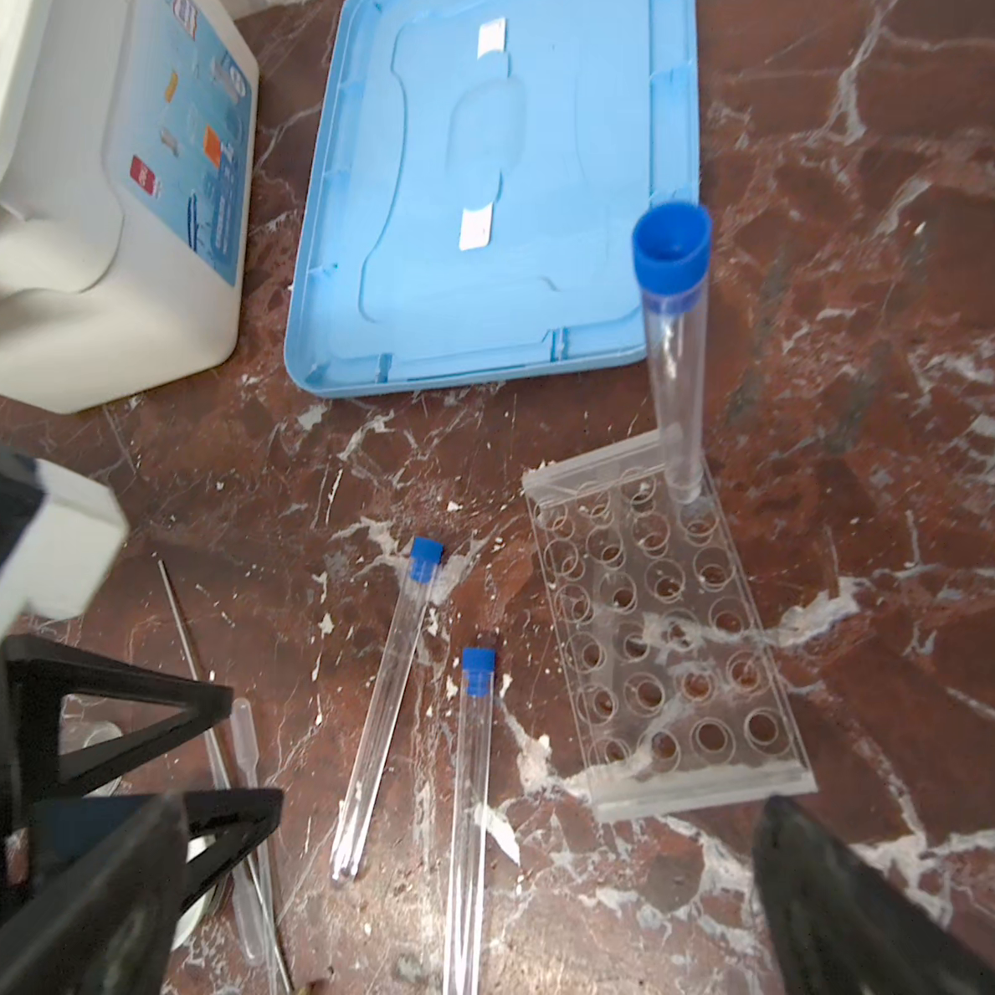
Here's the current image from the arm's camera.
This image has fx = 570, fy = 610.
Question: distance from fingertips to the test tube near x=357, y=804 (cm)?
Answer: I'd put it at 21.6cm.

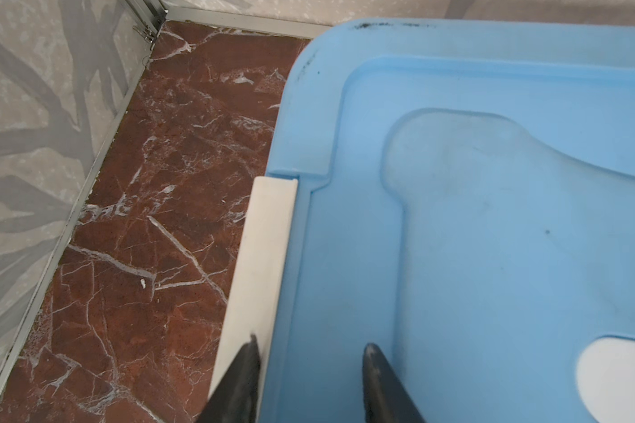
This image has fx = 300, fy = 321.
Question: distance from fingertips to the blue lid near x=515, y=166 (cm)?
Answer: I'd put it at 9.5cm.

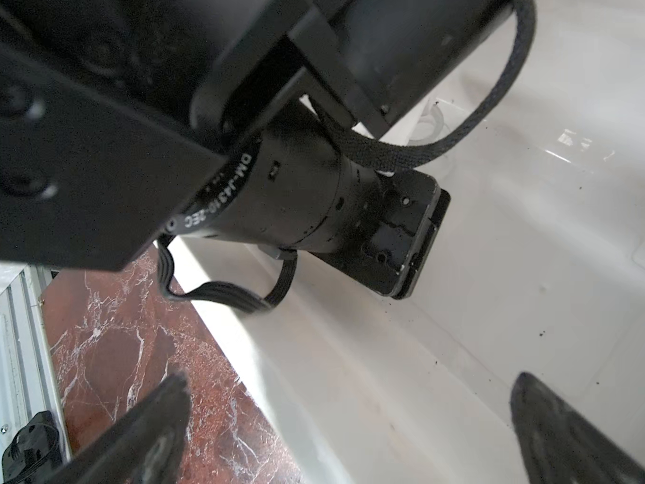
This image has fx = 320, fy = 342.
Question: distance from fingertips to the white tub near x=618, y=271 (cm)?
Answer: I'd put it at 22.8cm.

